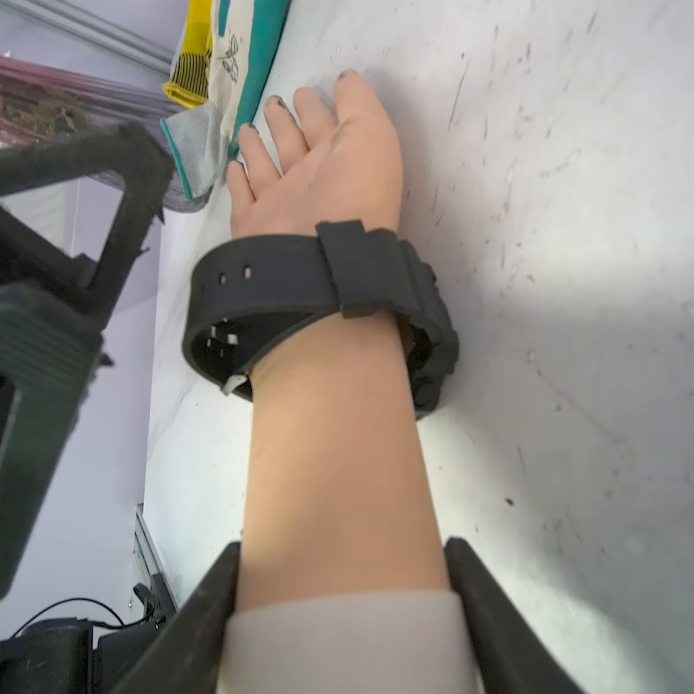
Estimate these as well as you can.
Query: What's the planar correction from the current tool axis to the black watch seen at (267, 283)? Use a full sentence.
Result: It's 20 mm left and 56 mm up in the gripper's frame.
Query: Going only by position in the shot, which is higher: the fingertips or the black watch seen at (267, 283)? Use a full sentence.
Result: The black watch seen at (267, 283) is higher in the shot.
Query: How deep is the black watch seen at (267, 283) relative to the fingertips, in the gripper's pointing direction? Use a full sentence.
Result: The forward offset of the black watch seen at (267, 283) from the gripper's fingertips along the approach axis is 29 mm.
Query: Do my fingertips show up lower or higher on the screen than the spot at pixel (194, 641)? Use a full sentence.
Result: The fingertips are higher in the frame.
